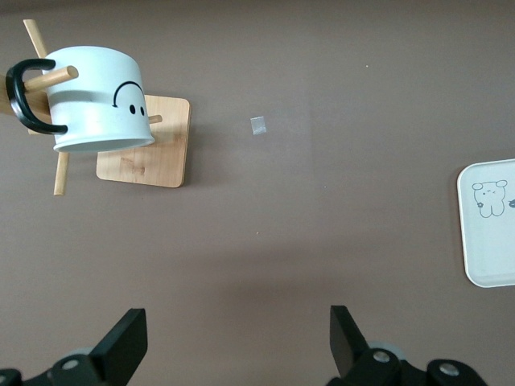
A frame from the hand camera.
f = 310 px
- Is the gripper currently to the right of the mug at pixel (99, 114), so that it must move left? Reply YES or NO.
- YES
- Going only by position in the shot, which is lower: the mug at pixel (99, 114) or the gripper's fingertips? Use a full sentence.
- The gripper's fingertips are lower in the shot.
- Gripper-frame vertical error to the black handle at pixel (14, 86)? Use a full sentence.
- For the arm to point straight at the black handle at pixel (14, 86), its up/down shift in the tool frame is 0.142 metres up.
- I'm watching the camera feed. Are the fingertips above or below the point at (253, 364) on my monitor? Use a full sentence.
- The fingertips appear above the point at (253, 364) in the frame.
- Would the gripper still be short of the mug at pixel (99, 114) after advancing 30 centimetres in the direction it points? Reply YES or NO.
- NO
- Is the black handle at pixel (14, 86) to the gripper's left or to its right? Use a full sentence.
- To reach the black handle at pixel (14, 86), the hand has to go left.
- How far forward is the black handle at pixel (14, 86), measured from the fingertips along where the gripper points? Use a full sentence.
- The along-axis distance from the fingertips to the black handle at pixel (14, 86) works out to 0.095 metres.
